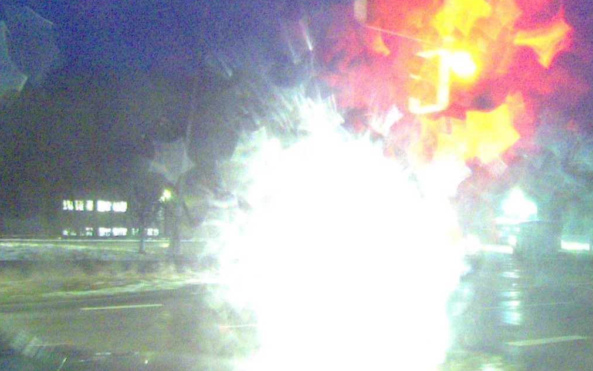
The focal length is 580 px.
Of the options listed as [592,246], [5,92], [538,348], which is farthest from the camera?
[5,92]

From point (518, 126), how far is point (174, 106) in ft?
78.8

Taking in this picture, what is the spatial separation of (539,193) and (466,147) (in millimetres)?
43927

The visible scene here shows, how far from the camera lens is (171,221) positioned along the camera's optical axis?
2795 cm

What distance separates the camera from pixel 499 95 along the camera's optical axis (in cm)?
584

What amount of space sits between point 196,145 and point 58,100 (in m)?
22.3

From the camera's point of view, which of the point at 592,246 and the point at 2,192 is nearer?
the point at 592,246

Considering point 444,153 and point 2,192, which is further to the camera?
point 2,192

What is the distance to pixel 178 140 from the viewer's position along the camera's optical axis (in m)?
28.3

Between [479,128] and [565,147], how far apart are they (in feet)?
70.4

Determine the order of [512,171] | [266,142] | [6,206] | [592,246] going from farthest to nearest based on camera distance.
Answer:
[266,142], [6,206], [592,246], [512,171]

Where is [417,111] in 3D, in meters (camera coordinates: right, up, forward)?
(1.33, 0.78, 6.40)

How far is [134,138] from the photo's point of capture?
5436 cm

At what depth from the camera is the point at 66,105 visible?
46.5m

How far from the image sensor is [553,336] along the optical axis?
8.30 m

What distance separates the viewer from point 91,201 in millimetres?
49763

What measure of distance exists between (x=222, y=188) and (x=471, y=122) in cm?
1251

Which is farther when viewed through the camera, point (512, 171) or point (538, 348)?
point (538, 348)

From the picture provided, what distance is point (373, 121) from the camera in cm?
632

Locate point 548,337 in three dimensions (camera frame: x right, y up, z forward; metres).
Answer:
(3.74, -2.17, 8.35)

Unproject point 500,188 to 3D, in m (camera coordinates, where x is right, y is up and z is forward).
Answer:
(2.11, -0.04, 5.95)

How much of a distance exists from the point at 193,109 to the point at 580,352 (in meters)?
23.7

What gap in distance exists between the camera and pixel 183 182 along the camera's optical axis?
92.5 ft
